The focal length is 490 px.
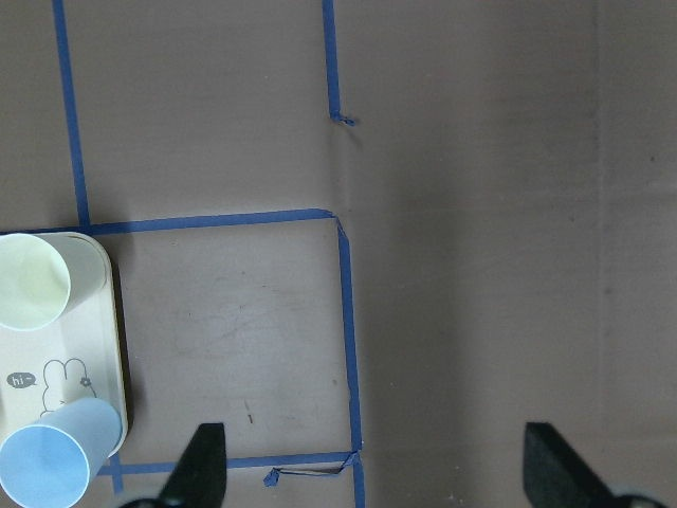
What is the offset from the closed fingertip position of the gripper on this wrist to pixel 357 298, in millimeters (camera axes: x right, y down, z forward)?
(3, -17, 303)

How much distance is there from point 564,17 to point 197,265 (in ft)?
1.313

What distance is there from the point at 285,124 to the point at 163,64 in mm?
121

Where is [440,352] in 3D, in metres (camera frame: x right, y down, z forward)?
(0.095, 0.093, 0.469)

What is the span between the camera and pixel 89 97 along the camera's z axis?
0.444 m

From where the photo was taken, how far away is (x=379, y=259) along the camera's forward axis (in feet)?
1.506

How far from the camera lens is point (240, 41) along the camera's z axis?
1.436 feet

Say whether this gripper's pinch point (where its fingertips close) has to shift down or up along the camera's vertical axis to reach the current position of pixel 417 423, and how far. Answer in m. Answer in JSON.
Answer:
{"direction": "down", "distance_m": 0.106}

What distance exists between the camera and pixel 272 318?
46.6cm

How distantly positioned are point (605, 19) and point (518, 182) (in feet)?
0.527

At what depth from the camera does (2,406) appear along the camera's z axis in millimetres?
481

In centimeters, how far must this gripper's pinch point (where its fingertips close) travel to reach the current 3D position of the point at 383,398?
32.5

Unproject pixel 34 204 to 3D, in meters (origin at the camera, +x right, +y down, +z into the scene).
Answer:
(-0.286, -0.048, 0.456)

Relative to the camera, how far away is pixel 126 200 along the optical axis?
1.493 ft

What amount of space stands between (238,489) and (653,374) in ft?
1.374

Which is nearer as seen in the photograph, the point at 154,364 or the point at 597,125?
the point at 597,125

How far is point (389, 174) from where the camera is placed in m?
0.450

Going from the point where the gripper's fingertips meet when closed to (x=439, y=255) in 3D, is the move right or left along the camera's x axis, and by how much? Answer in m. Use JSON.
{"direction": "right", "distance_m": 0.079}

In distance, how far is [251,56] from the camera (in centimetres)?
43.9

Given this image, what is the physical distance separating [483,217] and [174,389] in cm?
33.8

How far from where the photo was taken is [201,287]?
0.463 m

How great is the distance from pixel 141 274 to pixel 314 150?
0.658 ft

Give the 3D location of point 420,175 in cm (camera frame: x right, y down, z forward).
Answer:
(7.3, -7.4, 45.0)

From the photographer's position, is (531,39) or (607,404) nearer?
(531,39)
